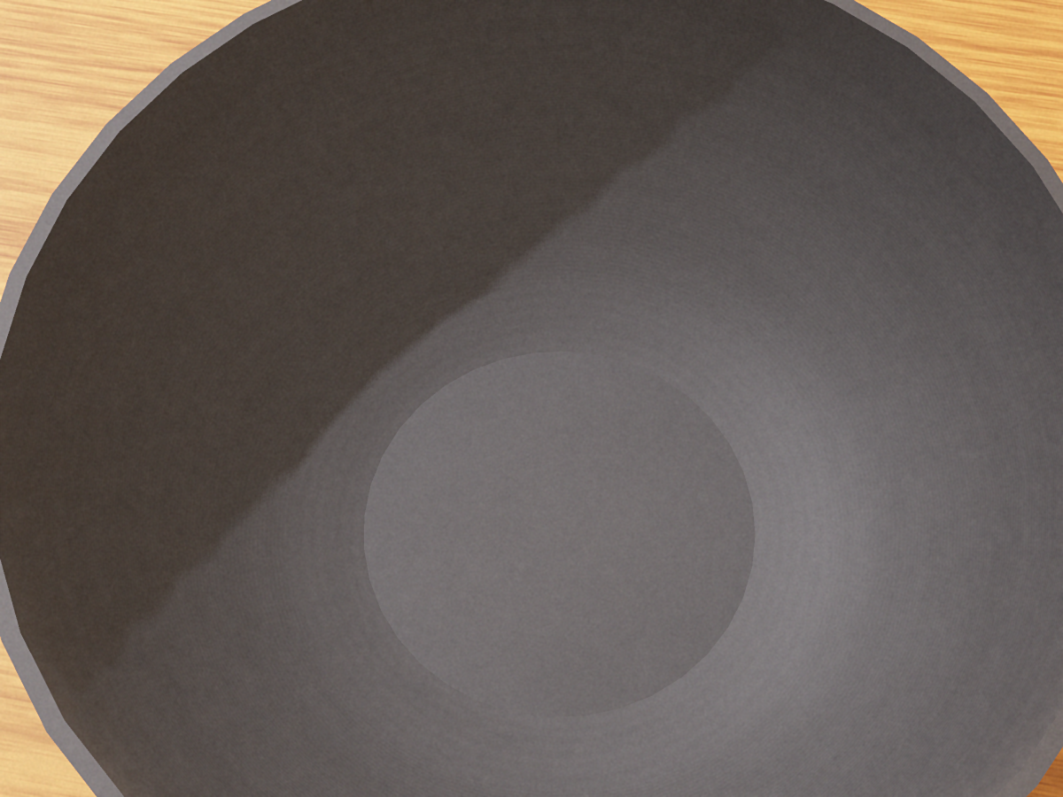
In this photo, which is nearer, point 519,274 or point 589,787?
point 589,787

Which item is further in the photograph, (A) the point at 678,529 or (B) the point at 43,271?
(A) the point at 678,529

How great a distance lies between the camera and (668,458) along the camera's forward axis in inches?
12.96

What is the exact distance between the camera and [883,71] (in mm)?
303

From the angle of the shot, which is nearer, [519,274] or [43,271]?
[43,271]

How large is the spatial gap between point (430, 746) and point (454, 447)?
0.198 ft

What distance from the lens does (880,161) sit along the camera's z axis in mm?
314

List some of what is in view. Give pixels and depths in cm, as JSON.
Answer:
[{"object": "bowl", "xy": [543, 413], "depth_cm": 33.4}]

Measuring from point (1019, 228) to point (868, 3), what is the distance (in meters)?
0.11

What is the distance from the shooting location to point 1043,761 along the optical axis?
241 millimetres

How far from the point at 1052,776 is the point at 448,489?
124mm

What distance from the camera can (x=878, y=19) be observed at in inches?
11.76

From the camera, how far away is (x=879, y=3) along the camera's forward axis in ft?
1.25

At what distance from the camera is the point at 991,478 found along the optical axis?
298mm

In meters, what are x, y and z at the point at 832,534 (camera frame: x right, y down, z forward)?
(0.057, 0.026, 0.319)

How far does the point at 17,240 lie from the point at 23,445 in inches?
3.73

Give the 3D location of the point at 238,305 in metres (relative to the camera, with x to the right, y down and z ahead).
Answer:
(-0.056, -0.018, 0.323)

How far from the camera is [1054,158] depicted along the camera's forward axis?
0.36 meters
